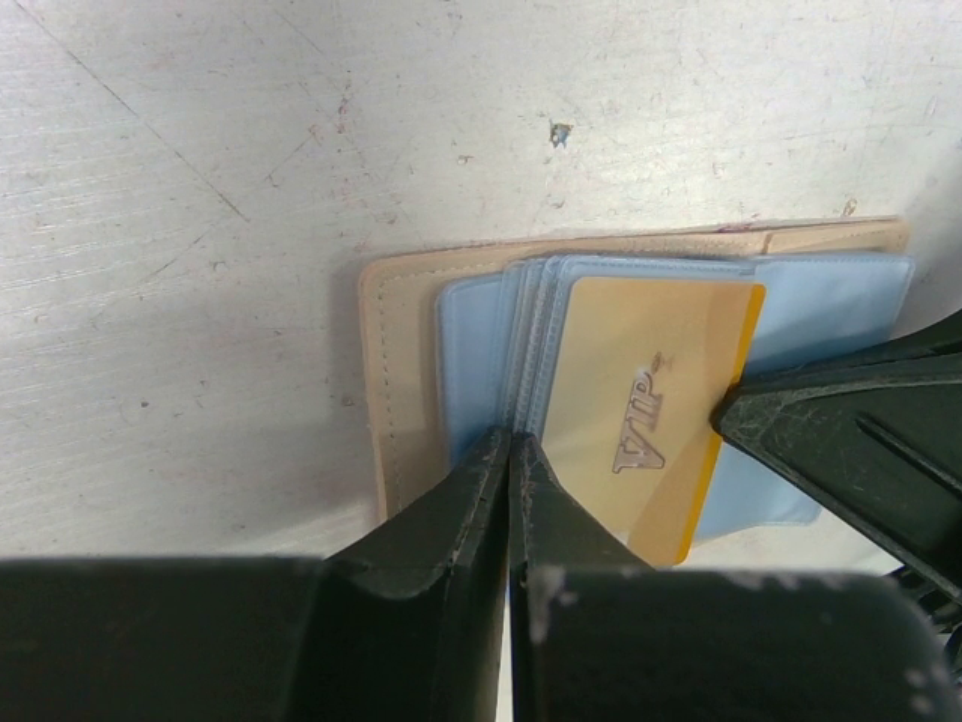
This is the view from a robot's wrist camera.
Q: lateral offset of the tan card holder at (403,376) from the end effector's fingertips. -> left 2.2 cm
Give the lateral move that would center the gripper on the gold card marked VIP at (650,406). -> right 3.5 cm
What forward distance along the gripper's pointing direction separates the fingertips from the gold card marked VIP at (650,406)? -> approx. 1.6 cm
